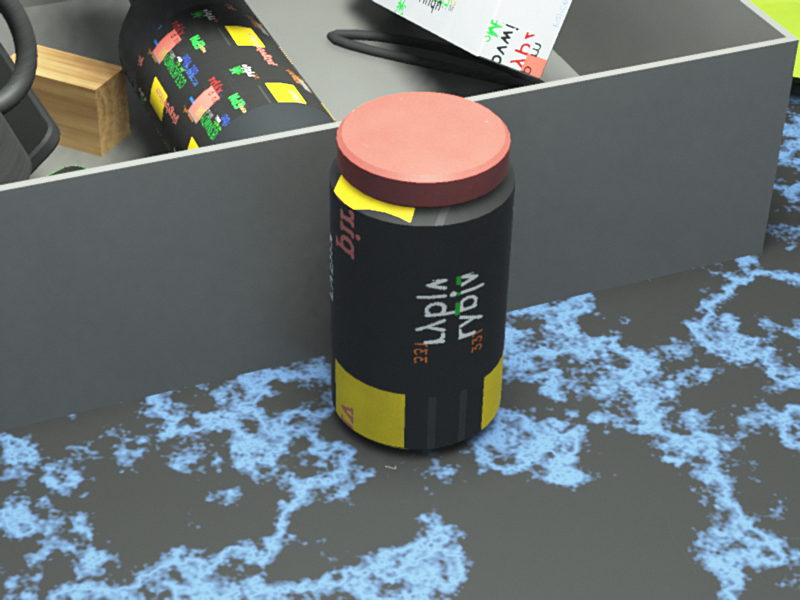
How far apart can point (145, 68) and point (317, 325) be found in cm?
18.1

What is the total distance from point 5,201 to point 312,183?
0.131 meters

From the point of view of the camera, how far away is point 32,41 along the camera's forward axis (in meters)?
0.758

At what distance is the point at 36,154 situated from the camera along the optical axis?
80.4 centimetres

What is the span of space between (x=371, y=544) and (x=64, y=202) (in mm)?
185

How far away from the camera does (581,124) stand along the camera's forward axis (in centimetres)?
75.9

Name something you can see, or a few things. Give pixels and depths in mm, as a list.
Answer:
- jar (419, 268): 661 mm

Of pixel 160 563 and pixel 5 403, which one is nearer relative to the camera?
pixel 160 563

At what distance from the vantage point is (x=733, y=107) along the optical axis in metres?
0.788

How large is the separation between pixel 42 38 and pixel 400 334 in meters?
0.438

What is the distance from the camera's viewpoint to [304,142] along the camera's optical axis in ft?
2.317

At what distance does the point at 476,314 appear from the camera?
2.243 feet

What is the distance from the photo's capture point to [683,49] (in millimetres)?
873

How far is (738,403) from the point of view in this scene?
753mm

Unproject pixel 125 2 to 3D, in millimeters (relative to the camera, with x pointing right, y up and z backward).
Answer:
(-173, 188, -1061)

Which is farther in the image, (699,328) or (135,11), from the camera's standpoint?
(135,11)

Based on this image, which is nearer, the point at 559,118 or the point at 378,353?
the point at 378,353

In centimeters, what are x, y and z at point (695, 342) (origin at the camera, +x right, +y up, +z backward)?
(13.9, -2.0, -78.9)
